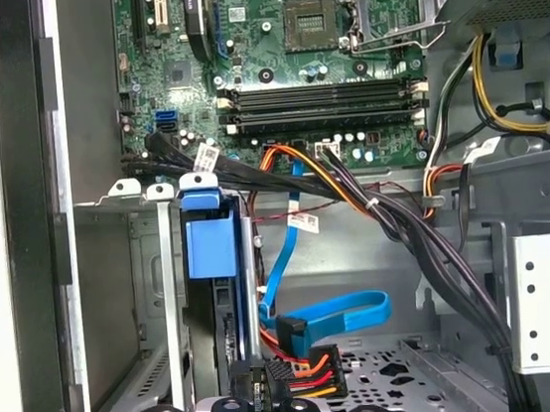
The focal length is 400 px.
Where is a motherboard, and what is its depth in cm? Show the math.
Pixel: (240, 68)
Endpoints: (118, 76), (423, 76)
Apparent size = 423 - 118 = 305 px
Physical size ~ 24.6 cm
Distance = focal length * physical size / apparent size = 400 * 24.6 / 305 = 32.3 cm
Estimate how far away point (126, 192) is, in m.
0.181
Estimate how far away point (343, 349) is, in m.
0.334
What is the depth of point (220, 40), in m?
0.308
